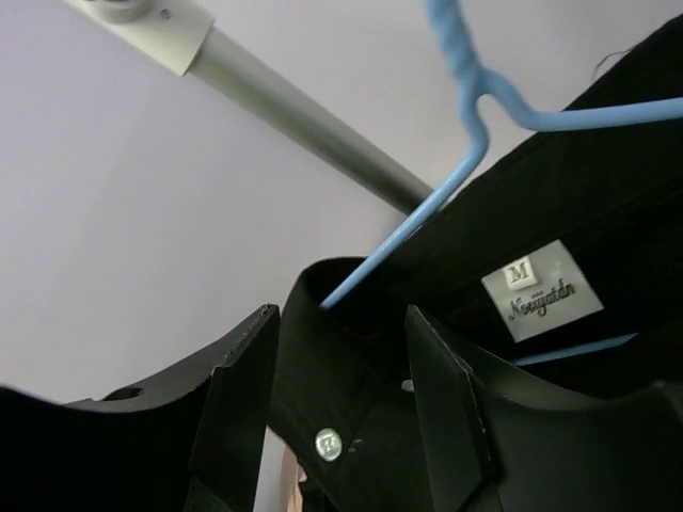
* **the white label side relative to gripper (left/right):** right
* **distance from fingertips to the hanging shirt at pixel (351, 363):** 2 cm
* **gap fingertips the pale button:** 5 cm
